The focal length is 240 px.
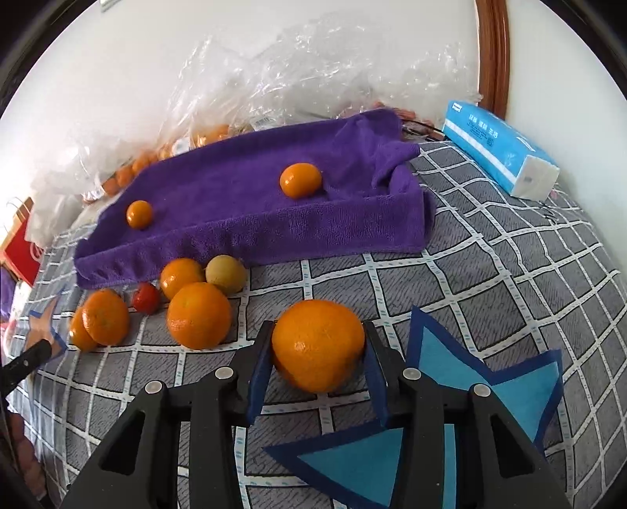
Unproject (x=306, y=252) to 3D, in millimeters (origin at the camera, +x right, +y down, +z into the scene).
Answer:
(-8, -9, 162)

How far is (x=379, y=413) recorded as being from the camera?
0.068 m

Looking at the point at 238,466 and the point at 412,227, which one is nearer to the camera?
the point at 238,466

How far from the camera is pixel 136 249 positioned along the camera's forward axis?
149 millimetres

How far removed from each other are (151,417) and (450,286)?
6.30 inches

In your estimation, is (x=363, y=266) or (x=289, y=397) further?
(x=363, y=266)

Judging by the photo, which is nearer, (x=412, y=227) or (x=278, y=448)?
(x=278, y=448)

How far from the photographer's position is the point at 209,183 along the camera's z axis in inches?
10.41

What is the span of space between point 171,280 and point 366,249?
133 millimetres

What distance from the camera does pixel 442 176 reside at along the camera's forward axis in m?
0.220

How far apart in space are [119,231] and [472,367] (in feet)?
1.147

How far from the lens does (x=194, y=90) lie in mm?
298

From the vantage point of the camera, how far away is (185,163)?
0.283 m

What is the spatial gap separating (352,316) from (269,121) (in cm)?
33.3

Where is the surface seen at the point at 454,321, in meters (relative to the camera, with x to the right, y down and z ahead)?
(0.078, 0.031, 0.120)

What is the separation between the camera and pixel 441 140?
29.0cm

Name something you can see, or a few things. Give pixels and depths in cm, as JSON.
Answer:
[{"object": "small red fruit", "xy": [146, 298], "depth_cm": 14.0}, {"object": "blue tissue pack", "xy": [502, 151], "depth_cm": 17.8}, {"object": "yellowish fruit", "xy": [226, 274], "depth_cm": 14.2}, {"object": "purple towel", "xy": [251, 204], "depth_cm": 21.4}]

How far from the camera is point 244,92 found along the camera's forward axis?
31.8cm
